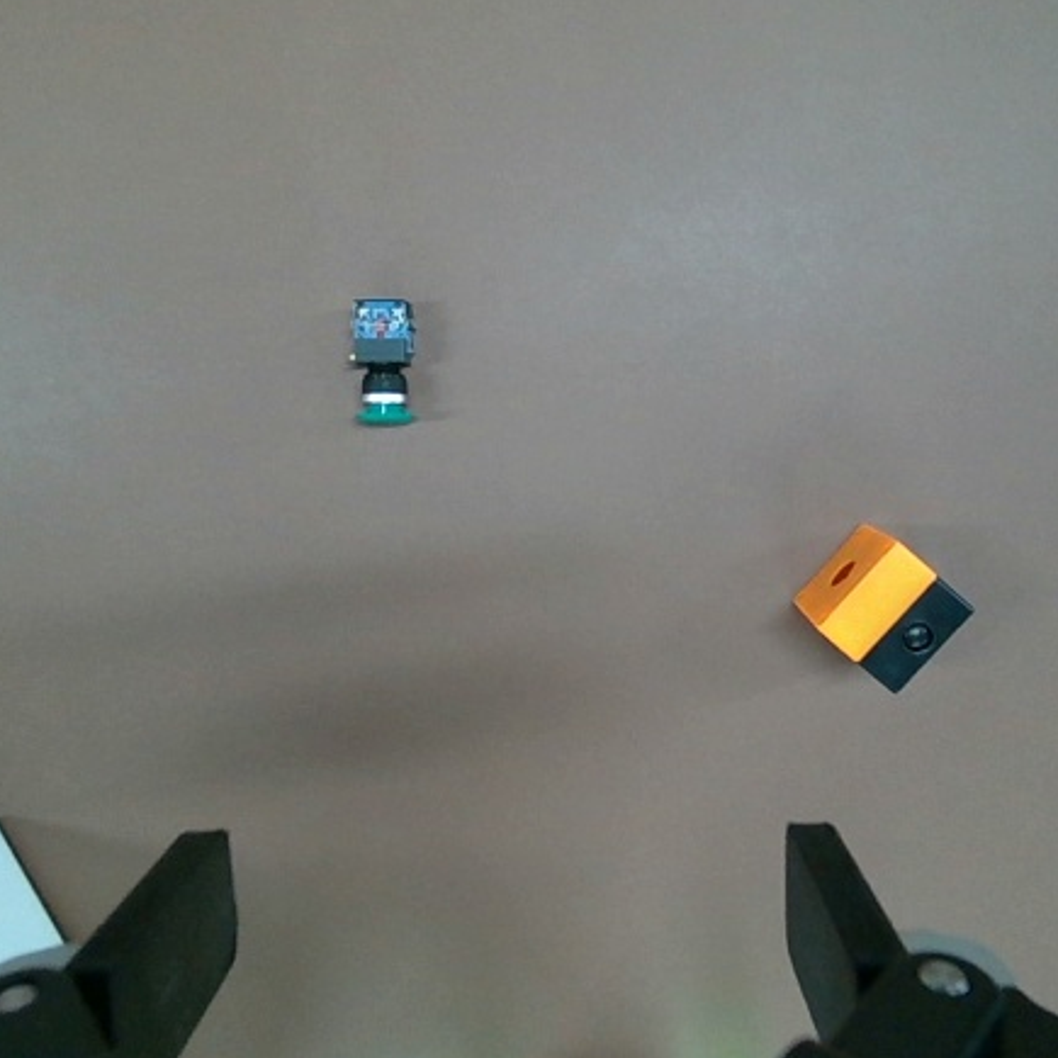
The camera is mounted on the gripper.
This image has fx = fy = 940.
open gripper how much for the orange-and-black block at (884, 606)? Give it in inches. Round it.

3 inches

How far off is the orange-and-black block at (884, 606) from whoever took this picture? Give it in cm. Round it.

56 centimeters

